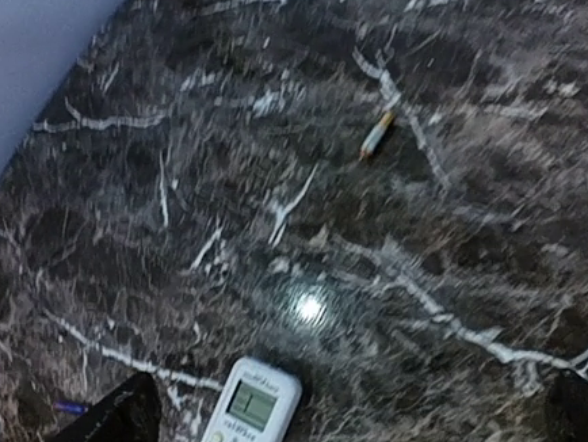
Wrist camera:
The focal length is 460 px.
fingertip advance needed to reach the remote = 0.114 meters
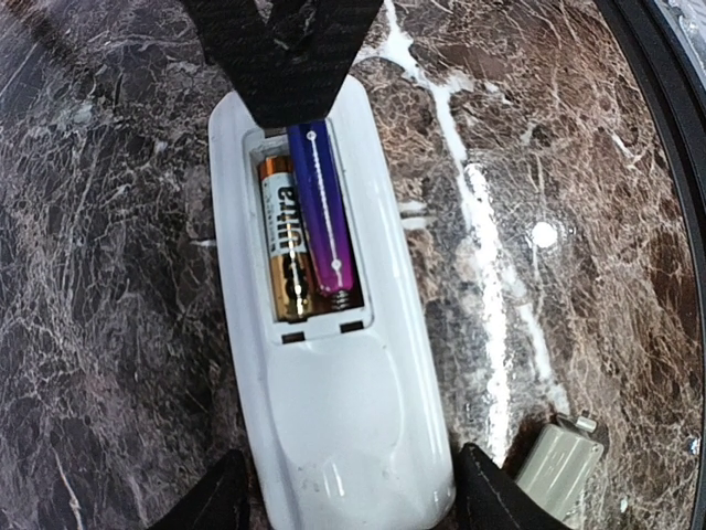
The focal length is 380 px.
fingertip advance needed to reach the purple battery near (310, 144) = 0.030 meters
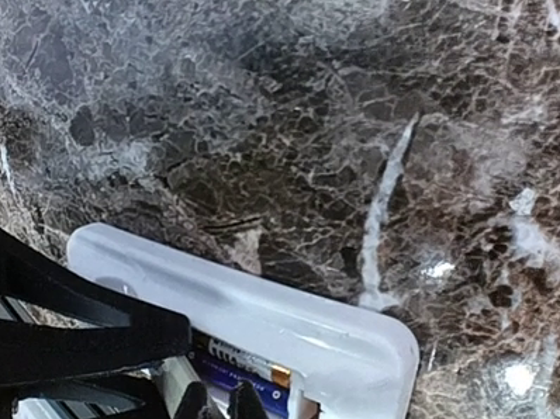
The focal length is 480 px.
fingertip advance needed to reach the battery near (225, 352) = 0.028 meters
